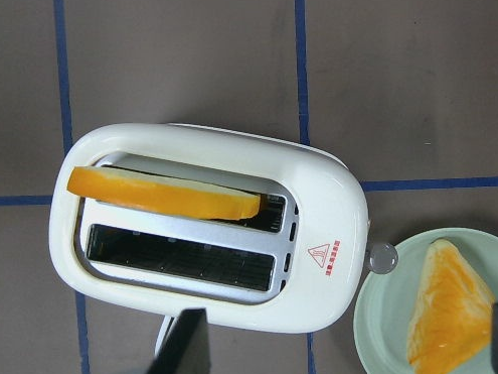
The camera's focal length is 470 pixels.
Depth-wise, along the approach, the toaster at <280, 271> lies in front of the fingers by 6.4 inches.
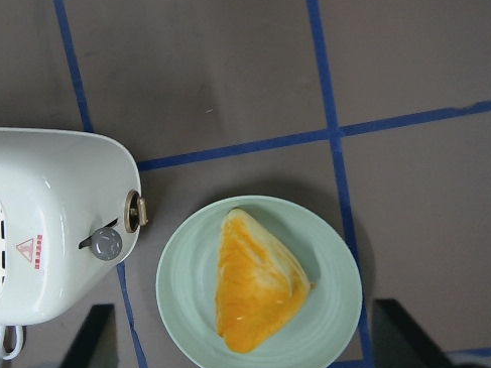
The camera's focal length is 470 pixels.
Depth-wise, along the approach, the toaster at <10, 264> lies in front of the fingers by 6.5 inches.
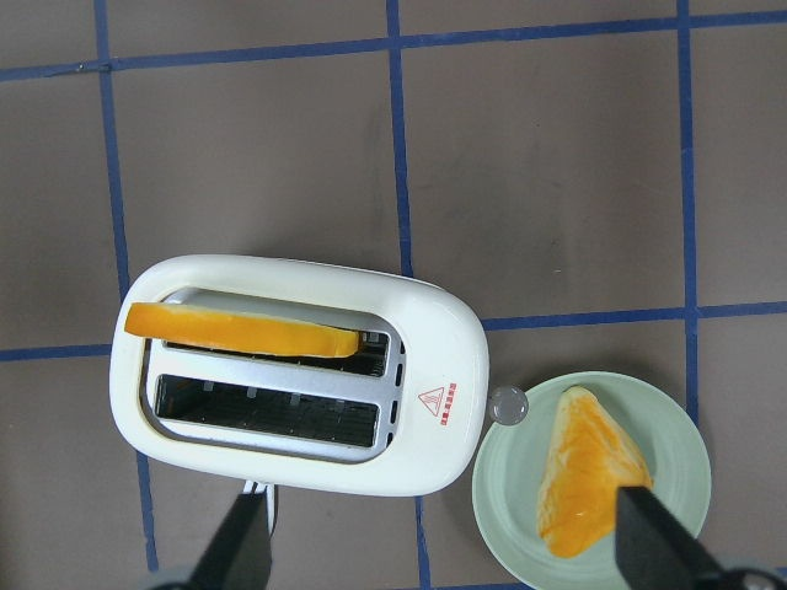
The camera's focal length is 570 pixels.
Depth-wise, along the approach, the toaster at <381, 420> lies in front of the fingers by 6.7 inches.
